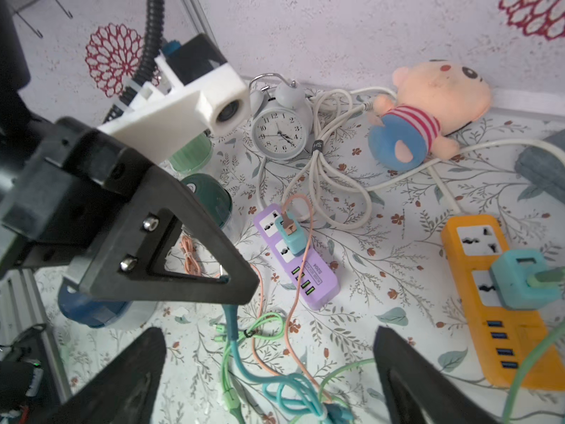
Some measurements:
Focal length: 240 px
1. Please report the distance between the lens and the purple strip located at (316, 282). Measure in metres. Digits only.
0.306
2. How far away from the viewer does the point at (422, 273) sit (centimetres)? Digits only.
30.7
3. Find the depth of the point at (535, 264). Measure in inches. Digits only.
8.5
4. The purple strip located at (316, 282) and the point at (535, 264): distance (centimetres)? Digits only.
20.0
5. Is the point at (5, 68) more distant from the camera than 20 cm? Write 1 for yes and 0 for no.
0
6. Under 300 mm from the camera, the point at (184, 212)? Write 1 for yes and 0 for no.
1
